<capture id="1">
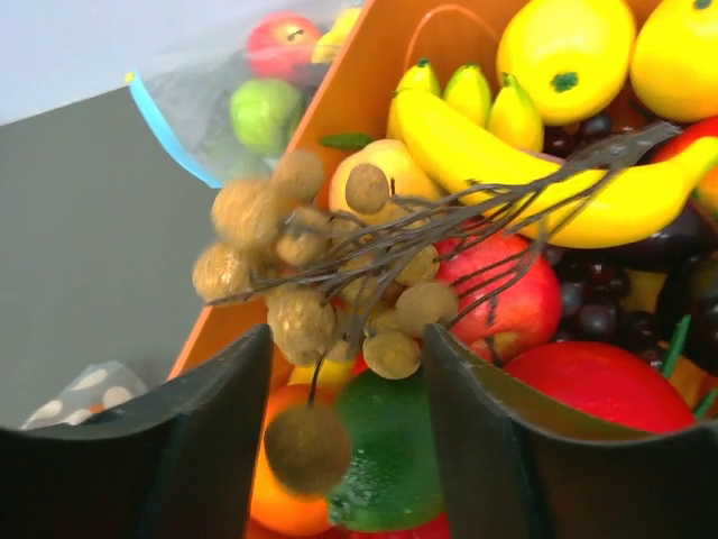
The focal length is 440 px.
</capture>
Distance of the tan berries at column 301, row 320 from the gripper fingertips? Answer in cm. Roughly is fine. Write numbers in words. Two centimetres
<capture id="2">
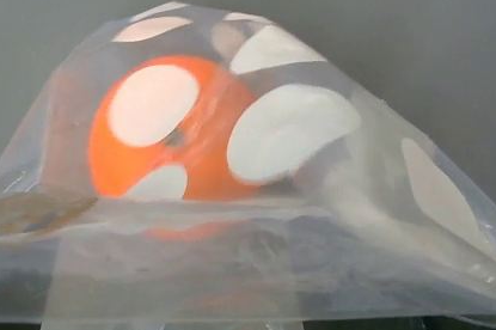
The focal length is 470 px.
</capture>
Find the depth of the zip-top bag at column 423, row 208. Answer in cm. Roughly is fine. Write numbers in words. Twenty centimetres
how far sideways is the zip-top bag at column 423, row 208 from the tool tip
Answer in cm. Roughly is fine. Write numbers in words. Right: ten centimetres
